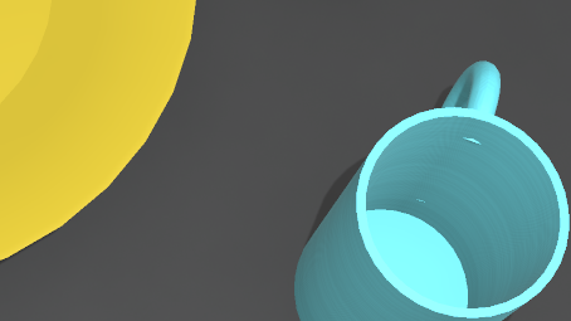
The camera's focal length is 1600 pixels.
Prompt: Camera distance of the mug at <438, 234>?
Response: I'd estimate 62.4 centimetres.

Prompt: Need depth of the surface at <133, 120> from the camera.
Response: 59.9 centimetres from the camera.

Prompt: distance from camera to the surface at <53, 48>?
Response: Maybe 61.8 centimetres.

Prompt: The mug at <438, 234> and the surface at <170, 316>: distance?
Response: Around 11.0 centimetres, point to point.

Prompt: The surface at <340, 110> — depth?
Response: Looks like 63.7 centimetres.

